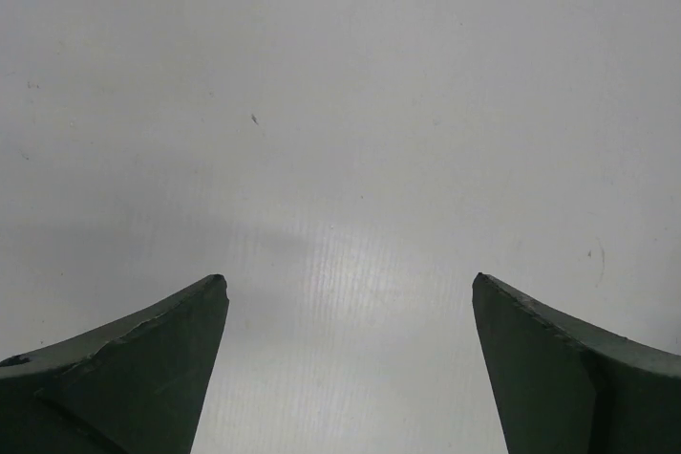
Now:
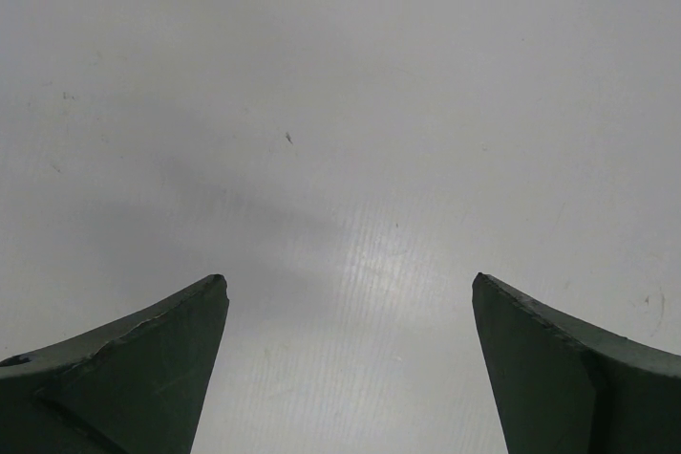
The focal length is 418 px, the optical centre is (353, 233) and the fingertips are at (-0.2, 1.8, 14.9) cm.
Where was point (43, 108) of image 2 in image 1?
[8, 98]
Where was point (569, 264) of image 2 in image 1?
[520, 225]
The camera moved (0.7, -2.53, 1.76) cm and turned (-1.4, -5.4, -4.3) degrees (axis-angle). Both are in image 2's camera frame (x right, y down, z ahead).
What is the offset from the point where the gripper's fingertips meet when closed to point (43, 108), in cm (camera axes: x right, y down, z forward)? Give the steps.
In image 1: (8, 98)
Lens distortion: small
Without the rotation = (8, 98) rotated by (1.4, 5.4, 4.3) degrees = (78, 74)
Parallax in x = 78 - 43 = 35 px
Pixels from centre = 78 - 353 = -275 px
Depth = (focal length · move right - pixels from centre · move ahead) / parallax = (418 · 0.7 - (-275) · 1.76) / 35 = (292.6 - (-484)) / 35 = 776.6 / 35 = 22.2 cm
Right of the camera ≈ -16.7 cm
Down from the camera ≈ -6.7 cm
Offset = (right, down, depth) - fingertips = (-16.7, -6.7, 22.2) - (-0.2, 1.8, 14.9) = (-16.5, -8.5, 7.3) cm
Would the fingertips close on that exact spot? no
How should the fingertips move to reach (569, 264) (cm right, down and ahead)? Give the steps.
In image 1: (520, 225)
Lens distortion: small
Without the rotation = (520, 225) rotated by (1.4, 5.4, 4.3) degrees = (568, 229)
Parallax in y = 229 - 264 = -35 px
Pixels from centre = 229 - 233 = -4 px
Depth = (focal length · move down - pixels from centre · move ahead) / parallax = (418 · (-2.53) - (-4) · 1.76) / (-35) = (-1057.54 - (-7.04)) / (-35) = -1050.5 / (-35) = 30.0 cm
Right of the camera ≈ 15.7 cm
Down from the camera ≈ 2.2 cm
Offset = (right, down, depth) - fingertips = (15.7, 2.2, 30.0) - (-0.2, 1.8, 14.9) = (15.9, 0.4, 15.1) cm
Would the fingertips close on that exact spot? no
